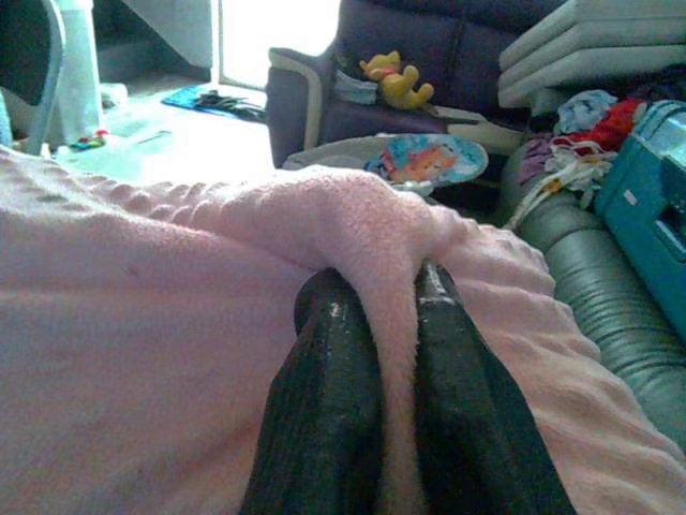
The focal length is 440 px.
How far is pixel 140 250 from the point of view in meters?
0.113

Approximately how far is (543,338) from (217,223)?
0.322ft

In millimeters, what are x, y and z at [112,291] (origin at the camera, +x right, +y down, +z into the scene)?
(-57, 9, 108)

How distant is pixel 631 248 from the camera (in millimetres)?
820

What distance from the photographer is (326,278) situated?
78 mm

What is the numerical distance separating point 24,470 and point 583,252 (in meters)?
0.985

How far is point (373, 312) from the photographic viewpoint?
0.069 meters

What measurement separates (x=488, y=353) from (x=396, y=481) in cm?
2.3

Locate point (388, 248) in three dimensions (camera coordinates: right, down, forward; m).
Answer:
(0.008, -0.001, 0.075)

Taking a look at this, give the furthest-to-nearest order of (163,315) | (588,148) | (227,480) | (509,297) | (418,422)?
(588,148), (509,297), (163,315), (227,480), (418,422)

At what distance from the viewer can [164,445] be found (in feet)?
0.279

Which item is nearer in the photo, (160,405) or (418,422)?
(418,422)

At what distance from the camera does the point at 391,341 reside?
6.6cm

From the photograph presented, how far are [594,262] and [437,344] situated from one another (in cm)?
92.8

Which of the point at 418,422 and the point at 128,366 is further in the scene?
the point at 128,366

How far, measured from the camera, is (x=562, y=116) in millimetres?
1281

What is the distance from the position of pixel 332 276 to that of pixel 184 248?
0.053 metres

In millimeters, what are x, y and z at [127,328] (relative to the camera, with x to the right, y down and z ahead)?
(-51, 18, 102)

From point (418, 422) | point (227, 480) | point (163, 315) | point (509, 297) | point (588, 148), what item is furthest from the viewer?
point (588, 148)

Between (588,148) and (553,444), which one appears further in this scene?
(588,148)

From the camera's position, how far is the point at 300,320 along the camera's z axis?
8.1 centimetres

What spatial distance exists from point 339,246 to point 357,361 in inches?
0.96

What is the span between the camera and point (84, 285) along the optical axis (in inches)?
4.30
